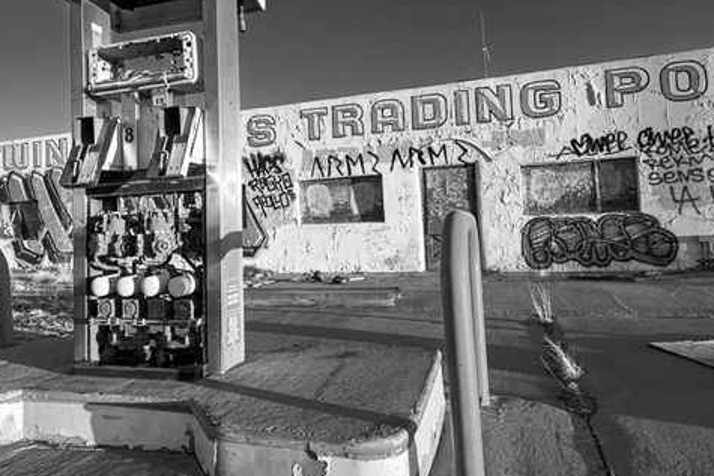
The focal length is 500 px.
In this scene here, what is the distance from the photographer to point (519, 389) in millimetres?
3246

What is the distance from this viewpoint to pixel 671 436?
8.31 feet

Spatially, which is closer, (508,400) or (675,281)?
(508,400)

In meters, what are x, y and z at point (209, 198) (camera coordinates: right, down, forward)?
(-0.85, -0.23, 2.78)

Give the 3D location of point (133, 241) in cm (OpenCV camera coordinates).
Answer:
(-137, 1, 296)

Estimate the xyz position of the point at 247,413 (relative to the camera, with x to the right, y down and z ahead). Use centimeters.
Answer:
(-47, 74, 215)

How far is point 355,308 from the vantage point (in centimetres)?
639

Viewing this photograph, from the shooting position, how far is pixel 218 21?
2.82 metres

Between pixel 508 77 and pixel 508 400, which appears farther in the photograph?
pixel 508 77

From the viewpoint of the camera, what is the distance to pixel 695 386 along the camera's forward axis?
3224mm

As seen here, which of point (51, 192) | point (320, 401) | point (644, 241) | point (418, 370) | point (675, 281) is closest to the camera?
point (320, 401)

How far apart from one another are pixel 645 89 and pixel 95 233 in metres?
10.3

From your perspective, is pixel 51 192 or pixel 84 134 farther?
pixel 51 192

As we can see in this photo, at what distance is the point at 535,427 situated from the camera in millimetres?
2666

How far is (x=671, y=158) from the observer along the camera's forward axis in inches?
383

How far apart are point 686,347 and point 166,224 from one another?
397cm

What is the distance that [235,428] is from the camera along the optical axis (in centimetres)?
201

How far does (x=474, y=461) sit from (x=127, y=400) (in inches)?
64.2

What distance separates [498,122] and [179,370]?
30.3 ft

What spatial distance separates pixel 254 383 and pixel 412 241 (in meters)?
8.42

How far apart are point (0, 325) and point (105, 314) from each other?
1507mm

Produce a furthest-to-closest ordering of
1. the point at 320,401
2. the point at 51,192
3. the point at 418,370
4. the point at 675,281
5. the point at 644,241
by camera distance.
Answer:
the point at 51,192
the point at 644,241
the point at 675,281
the point at 418,370
the point at 320,401

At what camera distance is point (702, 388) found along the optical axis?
3192 mm
